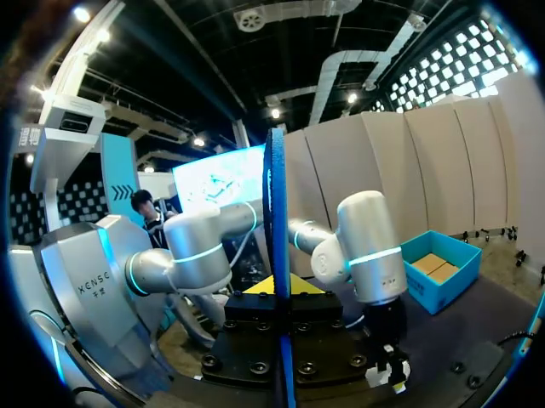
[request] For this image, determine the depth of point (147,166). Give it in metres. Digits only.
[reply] 5.142
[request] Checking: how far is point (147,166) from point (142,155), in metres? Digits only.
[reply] 0.469
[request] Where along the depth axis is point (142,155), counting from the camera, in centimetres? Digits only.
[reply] 481.8
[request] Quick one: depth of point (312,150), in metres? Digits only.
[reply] 1.872
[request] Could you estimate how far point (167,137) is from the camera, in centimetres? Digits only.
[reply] 505.5
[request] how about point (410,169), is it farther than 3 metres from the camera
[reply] no
